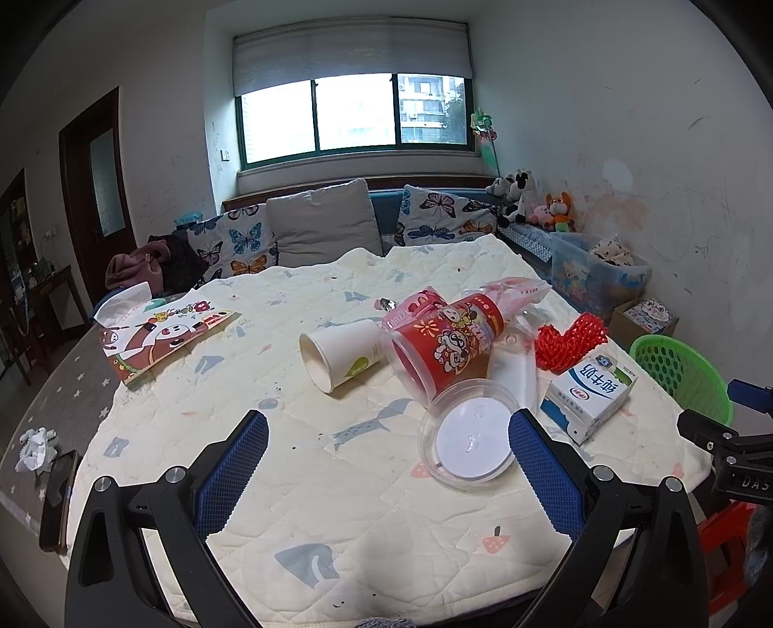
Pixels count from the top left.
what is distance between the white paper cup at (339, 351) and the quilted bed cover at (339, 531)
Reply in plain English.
approx 17.8 centimetres
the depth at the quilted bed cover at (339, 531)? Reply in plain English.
It's roughly 19.1 centimetres from the lens.
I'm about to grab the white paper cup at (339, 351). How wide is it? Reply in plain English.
Approximately 6.0 centimetres.
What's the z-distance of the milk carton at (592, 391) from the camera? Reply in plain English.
Maybe 23.7 centimetres.
